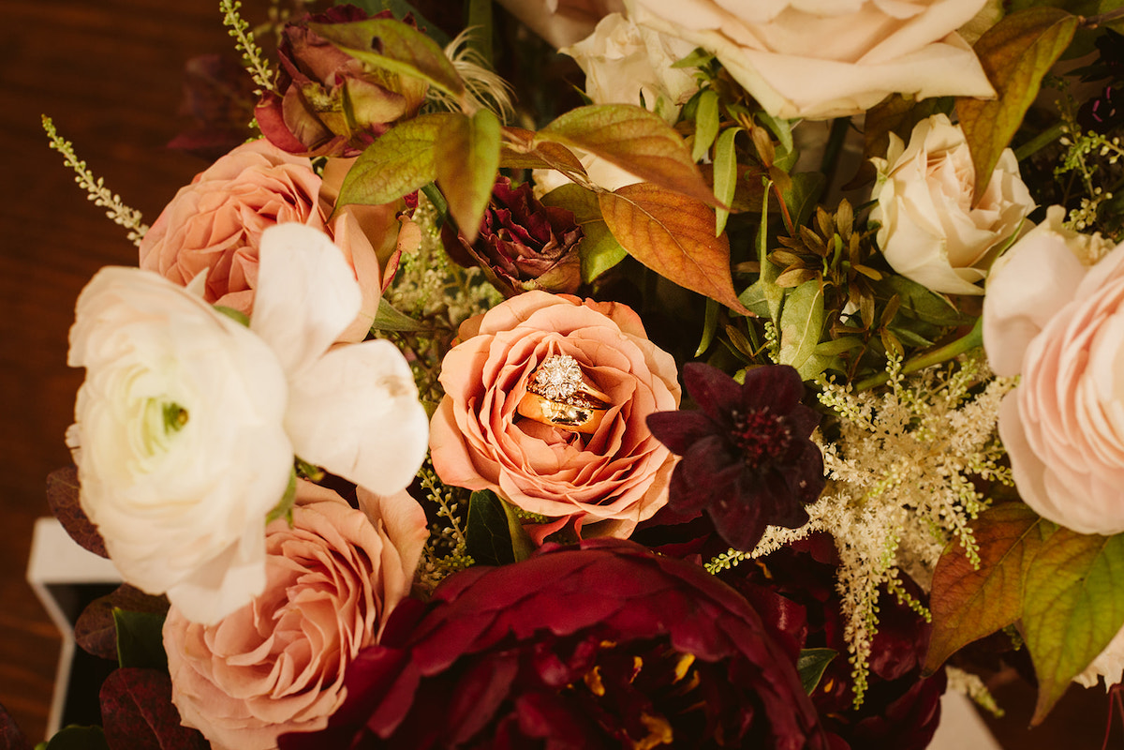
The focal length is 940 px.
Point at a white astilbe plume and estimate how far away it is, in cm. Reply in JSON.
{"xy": [900, 486], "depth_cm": 23.7}
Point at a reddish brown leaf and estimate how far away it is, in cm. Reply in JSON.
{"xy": [1011, 80], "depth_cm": 20.2}
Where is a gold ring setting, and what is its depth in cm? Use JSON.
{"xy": [563, 396], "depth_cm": 23.2}
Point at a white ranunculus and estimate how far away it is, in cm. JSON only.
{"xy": [229, 416], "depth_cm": 17.4}
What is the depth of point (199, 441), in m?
0.177
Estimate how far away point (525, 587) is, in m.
0.195
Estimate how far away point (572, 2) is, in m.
0.284
